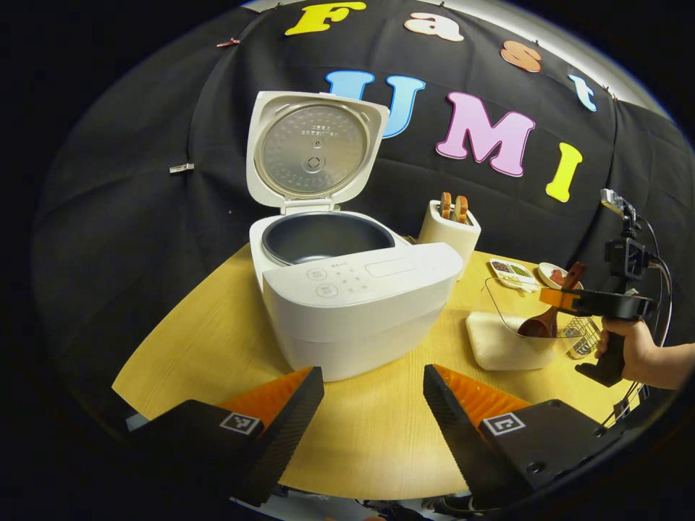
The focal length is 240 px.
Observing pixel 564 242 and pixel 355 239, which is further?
pixel 564 242

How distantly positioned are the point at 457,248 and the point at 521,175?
51.9cm

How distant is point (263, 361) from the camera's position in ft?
0.942

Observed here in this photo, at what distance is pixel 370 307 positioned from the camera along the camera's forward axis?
179 mm

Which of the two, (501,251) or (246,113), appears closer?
(246,113)

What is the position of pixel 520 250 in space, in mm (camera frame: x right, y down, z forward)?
(707, -55, 758)

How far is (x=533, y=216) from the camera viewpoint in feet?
2.226

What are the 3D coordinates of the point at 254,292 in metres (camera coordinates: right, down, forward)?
(-0.182, 0.069, 0.421)

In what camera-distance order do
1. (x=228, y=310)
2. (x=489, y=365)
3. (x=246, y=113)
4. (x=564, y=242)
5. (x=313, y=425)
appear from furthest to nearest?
(x=564, y=242), (x=246, y=113), (x=228, y=310), (x=489, y=365), (x=313, y=425)

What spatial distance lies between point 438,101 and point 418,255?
0.694m

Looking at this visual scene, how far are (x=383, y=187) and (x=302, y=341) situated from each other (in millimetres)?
659

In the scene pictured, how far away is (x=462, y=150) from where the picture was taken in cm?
62.1

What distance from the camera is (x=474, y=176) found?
659 mm

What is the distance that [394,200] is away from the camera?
74.5 cm

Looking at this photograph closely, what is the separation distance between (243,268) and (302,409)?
1.463 feet

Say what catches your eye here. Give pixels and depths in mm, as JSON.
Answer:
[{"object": "wooden table", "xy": [210, 346], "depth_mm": 289}, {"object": "white rice cooker", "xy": [355, 303], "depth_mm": 172}]

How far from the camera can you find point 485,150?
1.964 ft

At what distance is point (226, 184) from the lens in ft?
2.421
